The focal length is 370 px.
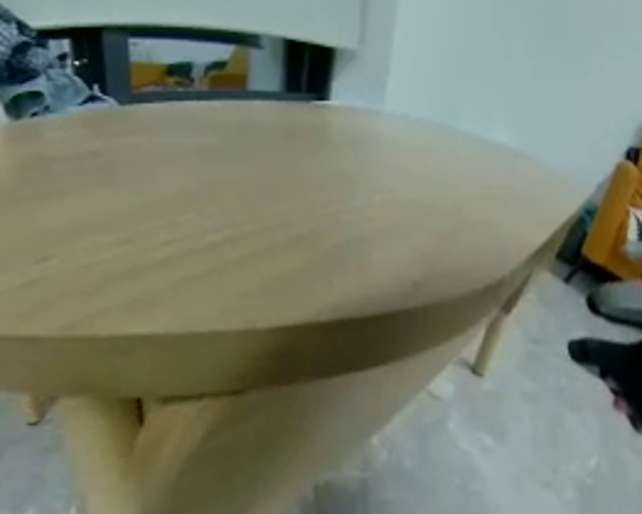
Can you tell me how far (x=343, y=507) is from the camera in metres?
0.475

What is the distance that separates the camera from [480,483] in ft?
1.958

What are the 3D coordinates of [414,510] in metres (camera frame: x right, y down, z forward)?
(0.169, 0.364, 0.510)

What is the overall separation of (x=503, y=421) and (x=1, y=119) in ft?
3.630

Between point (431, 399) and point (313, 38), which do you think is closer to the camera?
point (431, 399)

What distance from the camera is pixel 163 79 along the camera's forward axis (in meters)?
1.138

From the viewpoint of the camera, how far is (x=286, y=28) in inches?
46.49

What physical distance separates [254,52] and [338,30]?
0.303 m

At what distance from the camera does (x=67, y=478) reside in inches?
14.58

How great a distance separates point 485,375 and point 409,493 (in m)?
0.410

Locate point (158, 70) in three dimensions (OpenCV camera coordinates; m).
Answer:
(-0.465, -0.628, 1.119)

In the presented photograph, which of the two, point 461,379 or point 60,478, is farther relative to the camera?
point 461,379

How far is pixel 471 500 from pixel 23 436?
75.0cm

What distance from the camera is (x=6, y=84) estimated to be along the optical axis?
49.8 centimetres

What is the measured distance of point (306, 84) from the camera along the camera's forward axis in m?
1.537

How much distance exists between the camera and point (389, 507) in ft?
1.643

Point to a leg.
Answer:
(107, 507)

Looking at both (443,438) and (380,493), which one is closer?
(380,493)
